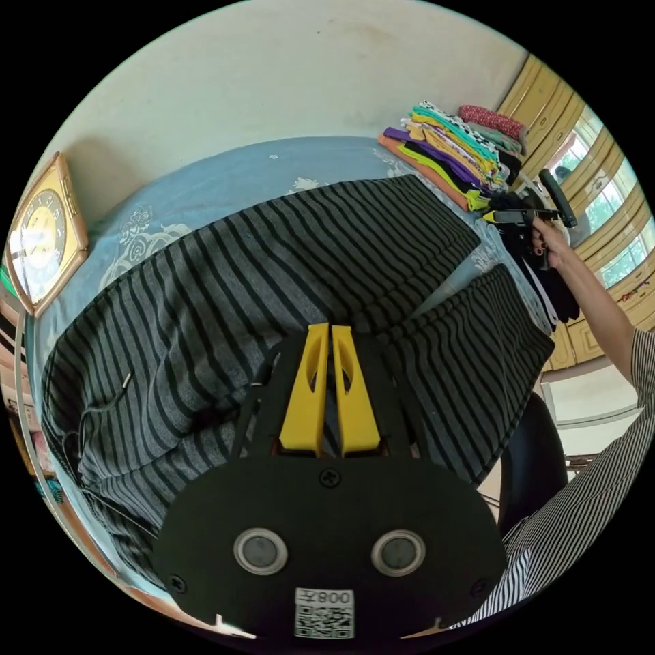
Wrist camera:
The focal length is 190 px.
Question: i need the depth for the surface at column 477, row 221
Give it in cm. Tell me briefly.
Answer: The z-distance from the camera to the surface at column 477, row 221 is 55.6 cm.

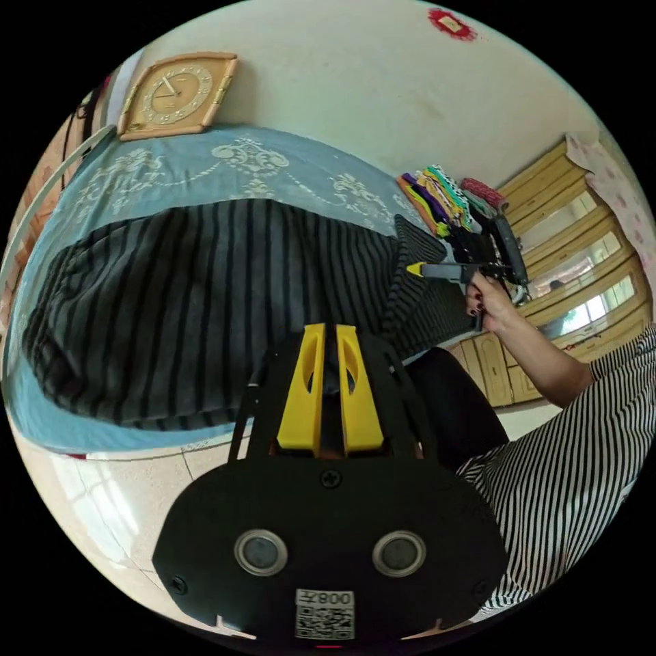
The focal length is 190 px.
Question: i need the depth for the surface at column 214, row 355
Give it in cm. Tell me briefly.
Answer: The z-distance from the camera to the surface at column 214, row 355 is 24.8 cm.

